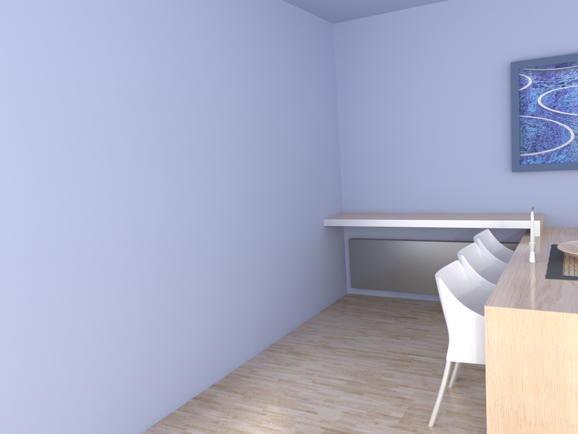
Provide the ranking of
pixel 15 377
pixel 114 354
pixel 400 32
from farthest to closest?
1. pixel 400 32
2. pixel 114 354
3. pixel 15 377

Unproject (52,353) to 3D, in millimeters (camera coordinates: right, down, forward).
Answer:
(-1078, 622, 2302)

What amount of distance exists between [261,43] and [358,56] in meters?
1.38

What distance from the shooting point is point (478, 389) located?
119 inches

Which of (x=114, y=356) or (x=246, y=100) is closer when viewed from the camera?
(x=114, y=356)

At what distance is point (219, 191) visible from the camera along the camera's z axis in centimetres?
337

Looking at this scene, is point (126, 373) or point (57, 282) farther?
point (126, 373)

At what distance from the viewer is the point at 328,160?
4842 mm

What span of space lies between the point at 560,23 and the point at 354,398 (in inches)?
130

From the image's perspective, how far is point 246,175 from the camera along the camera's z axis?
364cm

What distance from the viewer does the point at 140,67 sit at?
276 centimetres

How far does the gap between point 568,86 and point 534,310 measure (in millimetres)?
2540

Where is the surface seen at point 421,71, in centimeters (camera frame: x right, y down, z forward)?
(120, -132, 458)

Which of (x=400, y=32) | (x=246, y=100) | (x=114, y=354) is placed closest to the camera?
(x=114, y=354)

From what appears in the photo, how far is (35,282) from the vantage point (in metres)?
2.23

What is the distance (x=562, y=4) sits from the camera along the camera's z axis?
3977 mm

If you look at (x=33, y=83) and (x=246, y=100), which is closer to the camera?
(x=33, y=83)

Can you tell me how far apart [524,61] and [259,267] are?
270 cm

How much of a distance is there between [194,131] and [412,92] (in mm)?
2354

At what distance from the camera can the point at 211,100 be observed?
3.30m

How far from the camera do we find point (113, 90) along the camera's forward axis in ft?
8.52

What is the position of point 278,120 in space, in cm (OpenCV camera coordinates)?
(-8, -77, 404)

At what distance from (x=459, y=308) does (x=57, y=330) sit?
1.92 metres
